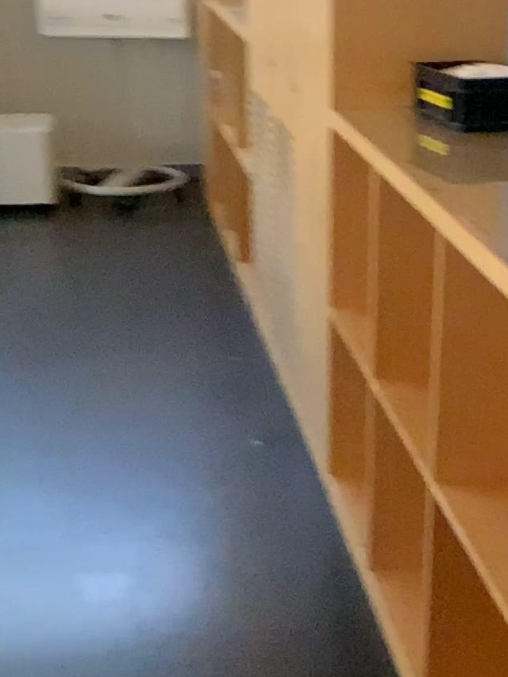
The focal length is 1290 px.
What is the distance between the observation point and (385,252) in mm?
2918

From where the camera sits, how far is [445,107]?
111 inches

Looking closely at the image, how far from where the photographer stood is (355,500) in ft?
11.1

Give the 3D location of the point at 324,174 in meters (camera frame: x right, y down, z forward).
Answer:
(0.20, -0.45, 3.57)

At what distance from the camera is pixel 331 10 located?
3.10m

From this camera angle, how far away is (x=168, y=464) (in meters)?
3.75

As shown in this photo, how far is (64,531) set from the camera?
11.1 feet

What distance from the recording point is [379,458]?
3.04 m

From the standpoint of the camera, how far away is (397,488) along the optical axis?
9.42 ft

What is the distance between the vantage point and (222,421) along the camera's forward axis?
4041 mm
